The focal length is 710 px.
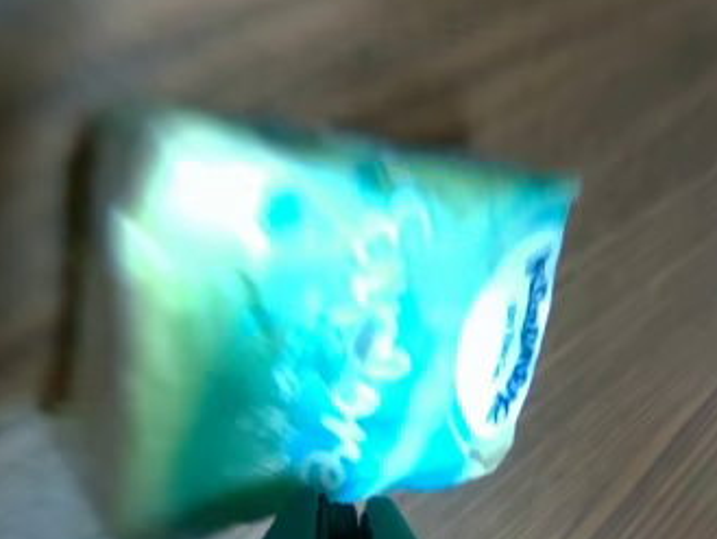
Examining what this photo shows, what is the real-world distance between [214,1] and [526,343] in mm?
70

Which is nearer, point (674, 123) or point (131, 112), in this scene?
point (131, 112)

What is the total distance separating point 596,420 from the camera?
7.30 inches

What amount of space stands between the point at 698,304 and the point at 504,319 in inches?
4.59

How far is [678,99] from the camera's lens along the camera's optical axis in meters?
0.168

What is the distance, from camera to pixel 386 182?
0.091 metres

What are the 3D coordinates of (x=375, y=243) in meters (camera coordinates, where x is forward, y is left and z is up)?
(0.091, -0.002, 0.003)

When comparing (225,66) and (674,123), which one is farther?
(674,123)

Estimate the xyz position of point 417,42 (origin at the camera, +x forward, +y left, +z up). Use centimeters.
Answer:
(12.2, -1.0, 3.9)

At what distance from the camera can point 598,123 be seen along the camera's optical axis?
0.154 m

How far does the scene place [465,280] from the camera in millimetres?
101

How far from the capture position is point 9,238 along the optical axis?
93 mm

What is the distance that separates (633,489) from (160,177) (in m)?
0.181

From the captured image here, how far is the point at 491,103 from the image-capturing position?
0.135m

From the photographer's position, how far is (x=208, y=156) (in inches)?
3.07

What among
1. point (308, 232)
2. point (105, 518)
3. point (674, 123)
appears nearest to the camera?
point (308, 232)

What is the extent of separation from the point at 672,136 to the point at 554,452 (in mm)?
82

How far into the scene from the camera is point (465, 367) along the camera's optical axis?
0.106m

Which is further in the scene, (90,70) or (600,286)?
(600,286)

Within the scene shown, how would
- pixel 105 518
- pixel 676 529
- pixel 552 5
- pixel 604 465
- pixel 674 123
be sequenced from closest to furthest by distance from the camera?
pixel 105 518 → pixel 552 5 → pixel 674 123 → pixel 604 465 → pixel 676 529

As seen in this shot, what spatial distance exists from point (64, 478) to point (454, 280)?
0.066 meters

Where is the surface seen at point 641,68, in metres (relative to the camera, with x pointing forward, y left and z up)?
(0.157, -0.062, 0.044)
